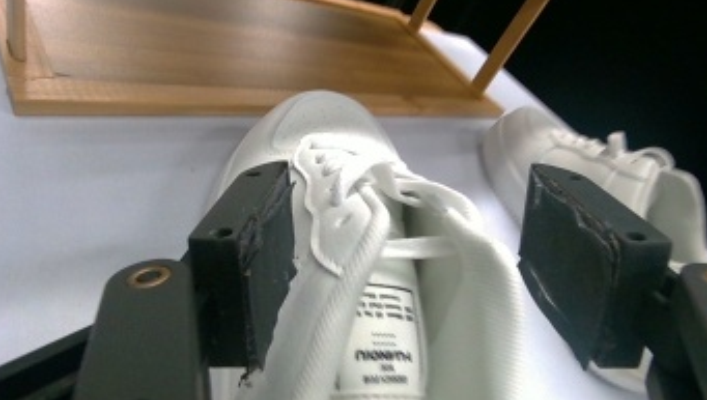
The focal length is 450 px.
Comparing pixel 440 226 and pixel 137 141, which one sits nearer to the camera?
pixel 440 226

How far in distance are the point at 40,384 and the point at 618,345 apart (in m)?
0.092

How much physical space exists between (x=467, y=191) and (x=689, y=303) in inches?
12.72

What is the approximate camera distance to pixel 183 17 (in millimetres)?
372

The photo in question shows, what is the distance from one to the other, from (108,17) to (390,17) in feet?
1.278

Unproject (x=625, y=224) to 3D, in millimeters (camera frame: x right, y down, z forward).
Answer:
(47, 4, 74)

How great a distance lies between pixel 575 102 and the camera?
4.160 ft

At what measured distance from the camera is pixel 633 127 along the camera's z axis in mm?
1160

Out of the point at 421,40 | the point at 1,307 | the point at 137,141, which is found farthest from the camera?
the point at 421,40

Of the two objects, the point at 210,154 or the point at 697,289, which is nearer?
the point at 697,289

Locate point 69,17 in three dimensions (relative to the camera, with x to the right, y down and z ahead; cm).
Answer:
(-18.6, -12.0, 30.7)

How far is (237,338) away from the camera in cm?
7.9

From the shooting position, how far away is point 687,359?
0.205 ft

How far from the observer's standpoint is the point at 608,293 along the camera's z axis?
7.4cm

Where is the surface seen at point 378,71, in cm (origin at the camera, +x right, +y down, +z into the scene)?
(2.7, -13.3, 46.6)

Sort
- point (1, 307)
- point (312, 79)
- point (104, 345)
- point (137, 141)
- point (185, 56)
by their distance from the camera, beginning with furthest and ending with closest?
point (312, 79)
point (185, 56)
point (137, 141)
point (1, 307)
point (104, 345)

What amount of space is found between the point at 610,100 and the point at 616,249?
1.340m

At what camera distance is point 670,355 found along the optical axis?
6.6 cm

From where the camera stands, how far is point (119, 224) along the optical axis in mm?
217

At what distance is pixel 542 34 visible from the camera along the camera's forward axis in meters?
1.323

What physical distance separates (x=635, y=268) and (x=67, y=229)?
0.715ft

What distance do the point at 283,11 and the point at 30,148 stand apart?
1.013ft
